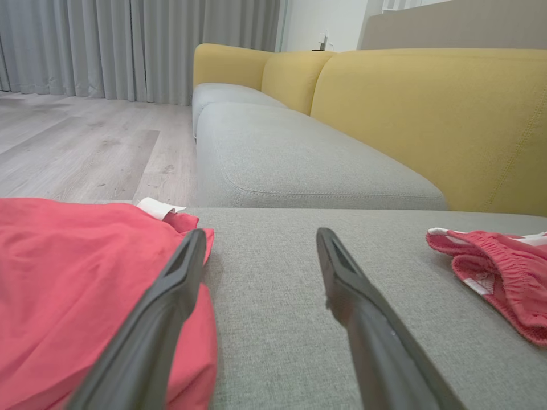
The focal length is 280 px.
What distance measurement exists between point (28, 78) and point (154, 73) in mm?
1313

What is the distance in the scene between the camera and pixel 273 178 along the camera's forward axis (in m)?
0.56

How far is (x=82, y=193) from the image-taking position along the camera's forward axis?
1087 millimetres

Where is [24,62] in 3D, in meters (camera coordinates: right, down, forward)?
(-2.613, -1.508, 2.748)

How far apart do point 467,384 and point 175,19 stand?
12.168ft

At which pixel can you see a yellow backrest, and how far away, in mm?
[465, 120], 703 mm

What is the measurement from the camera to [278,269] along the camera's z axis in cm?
24.9

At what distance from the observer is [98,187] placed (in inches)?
45.28

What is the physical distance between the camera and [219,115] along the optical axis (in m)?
1.07

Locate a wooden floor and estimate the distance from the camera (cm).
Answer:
(37, 142), 154.4 cm

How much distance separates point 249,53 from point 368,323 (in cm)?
285.9

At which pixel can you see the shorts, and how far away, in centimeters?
(534,285), 21.2 centimeters

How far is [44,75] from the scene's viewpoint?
2.85 meters

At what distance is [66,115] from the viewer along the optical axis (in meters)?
2.19

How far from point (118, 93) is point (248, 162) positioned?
3.25 meters

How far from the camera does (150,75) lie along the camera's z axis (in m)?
3.14

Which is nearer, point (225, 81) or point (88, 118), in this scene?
point (88, 118)

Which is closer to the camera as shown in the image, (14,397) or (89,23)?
(14,397)

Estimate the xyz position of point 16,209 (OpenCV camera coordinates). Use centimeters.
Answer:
(-19.4, 0.3, 19.5)

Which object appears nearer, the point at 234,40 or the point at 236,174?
the point at 236,174
